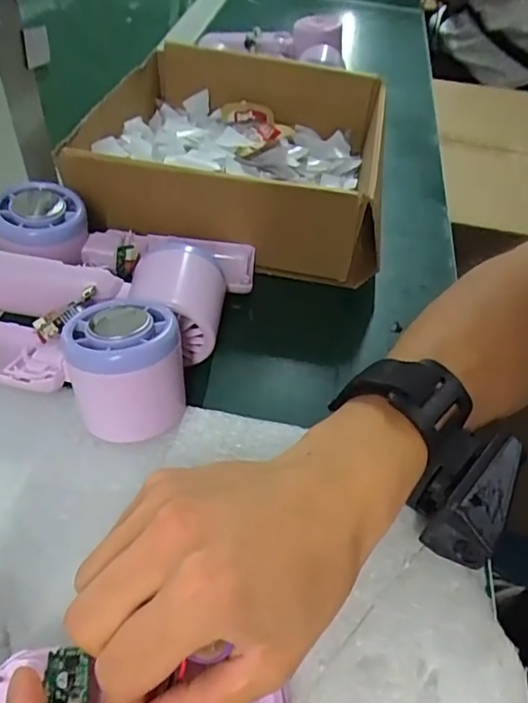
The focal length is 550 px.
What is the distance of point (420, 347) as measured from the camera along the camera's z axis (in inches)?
11.70

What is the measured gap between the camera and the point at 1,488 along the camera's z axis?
26.4 cm

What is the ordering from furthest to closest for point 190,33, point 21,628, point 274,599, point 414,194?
point 190,33, point 414,194, point 21,628, point 274,599

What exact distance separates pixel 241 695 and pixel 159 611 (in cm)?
4.6

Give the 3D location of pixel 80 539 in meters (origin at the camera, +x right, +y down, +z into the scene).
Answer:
(-0.084, 0.086, 0.252)

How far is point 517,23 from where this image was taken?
1090mm

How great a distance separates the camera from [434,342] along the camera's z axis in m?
0.30

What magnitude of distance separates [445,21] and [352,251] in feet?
3.19

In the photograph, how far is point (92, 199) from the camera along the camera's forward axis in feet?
1.25

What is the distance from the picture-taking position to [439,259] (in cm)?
42.9

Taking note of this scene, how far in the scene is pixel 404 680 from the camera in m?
0.23

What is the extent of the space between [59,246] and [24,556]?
183 mm

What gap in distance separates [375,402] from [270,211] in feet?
0.54

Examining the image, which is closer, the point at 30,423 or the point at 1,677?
the point at 1,677

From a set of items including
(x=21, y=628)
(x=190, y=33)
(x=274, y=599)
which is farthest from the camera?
(x=190, y=33)

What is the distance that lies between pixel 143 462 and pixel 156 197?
0.18 meters

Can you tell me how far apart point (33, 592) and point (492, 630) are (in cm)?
19.8

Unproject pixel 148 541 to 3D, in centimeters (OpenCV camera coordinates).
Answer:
(-3.8, 6.2, 18.0)

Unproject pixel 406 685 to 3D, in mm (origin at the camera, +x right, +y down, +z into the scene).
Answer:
(58, 135, 223)

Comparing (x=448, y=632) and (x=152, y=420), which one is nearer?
(x=448, y=632)

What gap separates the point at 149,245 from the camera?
1.243ft

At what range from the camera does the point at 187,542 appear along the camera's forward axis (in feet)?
0.58

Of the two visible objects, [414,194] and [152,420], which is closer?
[152,420]
